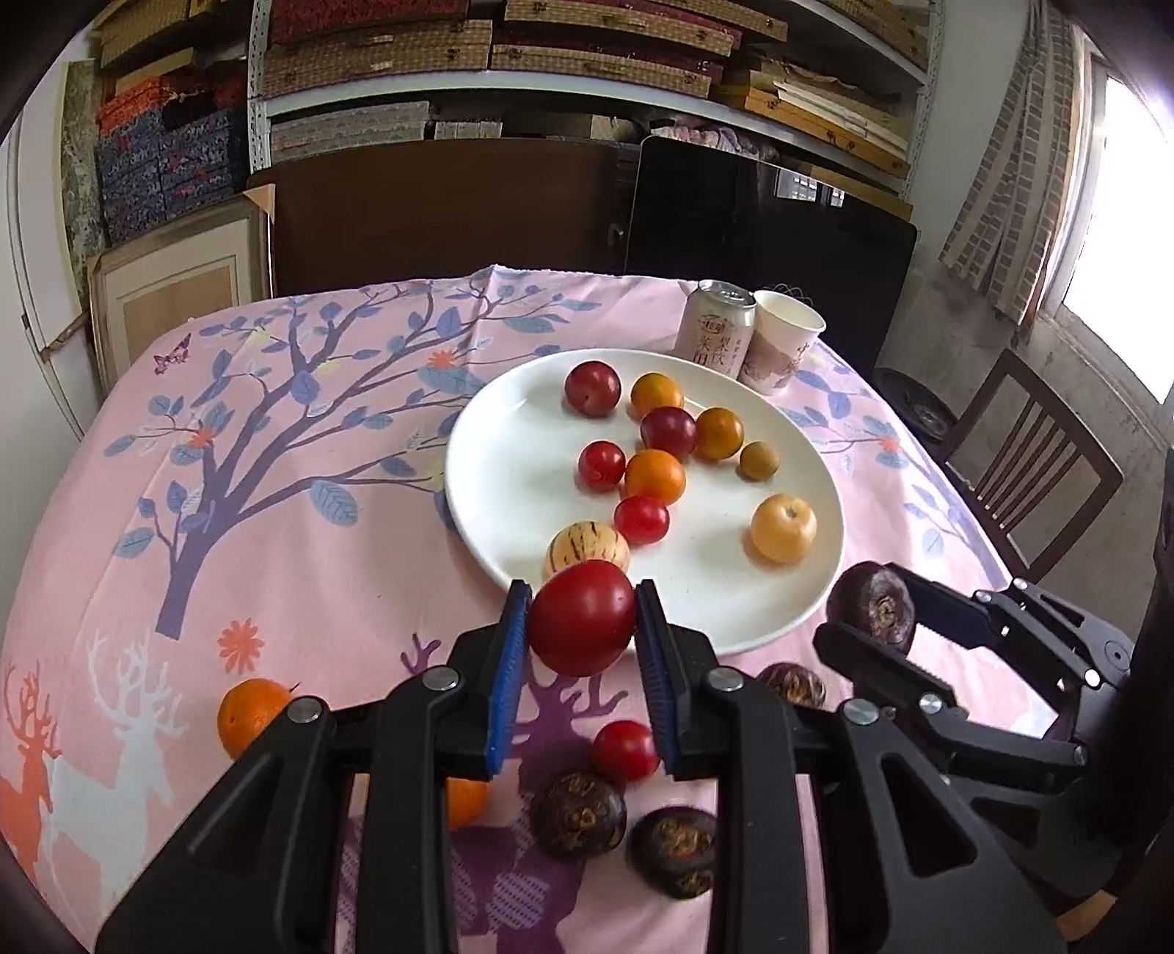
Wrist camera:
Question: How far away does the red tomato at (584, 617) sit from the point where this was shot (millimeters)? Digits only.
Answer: 106

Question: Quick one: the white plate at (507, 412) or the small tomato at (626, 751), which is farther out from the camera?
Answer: white plate

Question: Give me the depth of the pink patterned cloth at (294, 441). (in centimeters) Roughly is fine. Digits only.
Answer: 28

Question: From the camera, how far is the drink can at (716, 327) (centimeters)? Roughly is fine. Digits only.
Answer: 34

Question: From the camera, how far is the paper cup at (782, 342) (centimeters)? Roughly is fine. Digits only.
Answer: 35

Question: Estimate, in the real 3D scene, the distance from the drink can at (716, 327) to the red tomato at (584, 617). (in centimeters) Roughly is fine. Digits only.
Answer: 31

